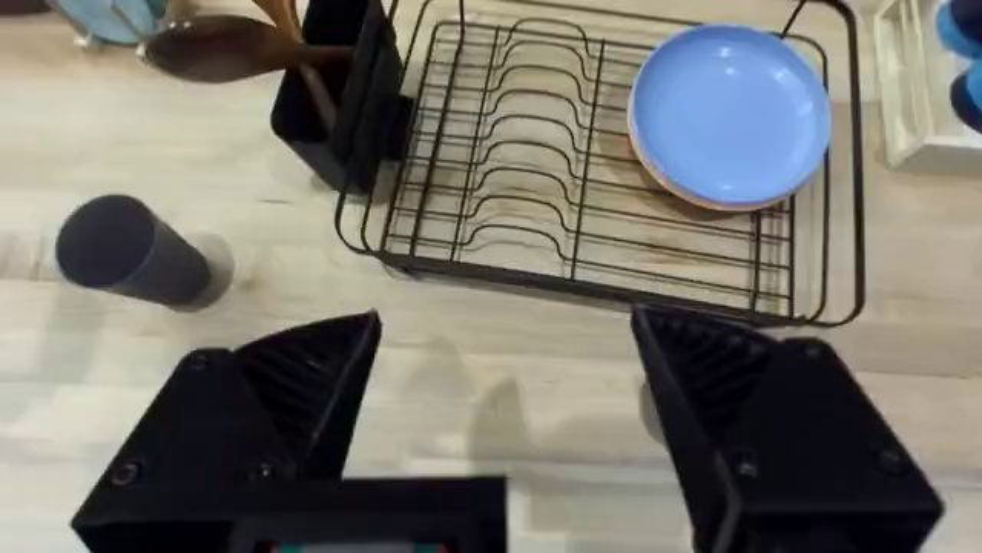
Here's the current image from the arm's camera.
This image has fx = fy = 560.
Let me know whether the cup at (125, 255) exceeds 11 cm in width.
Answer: no
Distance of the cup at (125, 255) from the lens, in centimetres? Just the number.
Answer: 42.2
